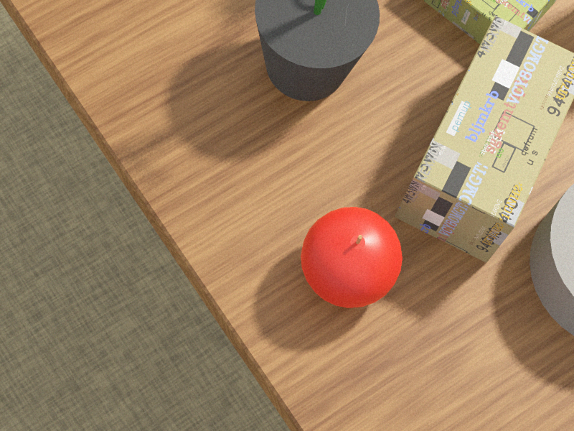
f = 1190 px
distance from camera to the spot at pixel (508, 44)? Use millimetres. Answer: 779 mm
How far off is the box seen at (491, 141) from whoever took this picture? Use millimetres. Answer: 753 mm
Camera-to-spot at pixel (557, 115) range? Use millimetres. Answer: 764 mm
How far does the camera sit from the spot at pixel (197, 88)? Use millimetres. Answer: 829 mm
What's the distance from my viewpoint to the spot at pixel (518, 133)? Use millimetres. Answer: 757 mm
